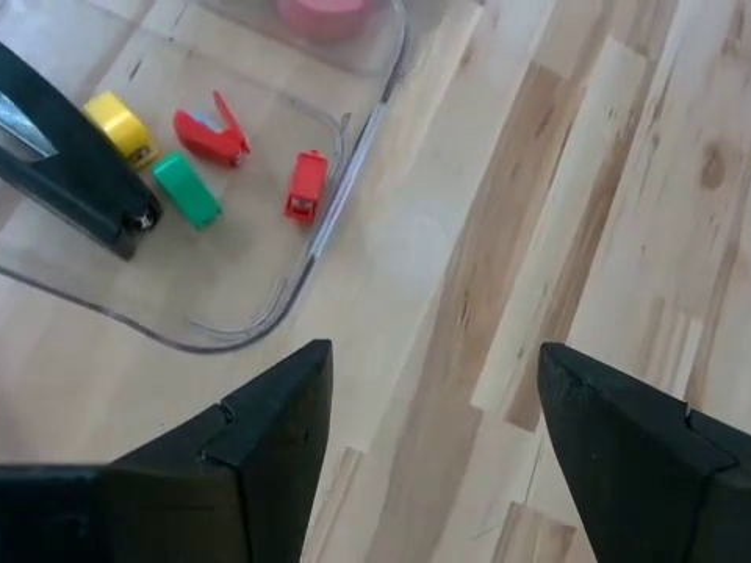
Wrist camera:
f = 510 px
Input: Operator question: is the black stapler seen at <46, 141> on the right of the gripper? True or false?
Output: false
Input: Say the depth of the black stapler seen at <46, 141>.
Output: 247 mm
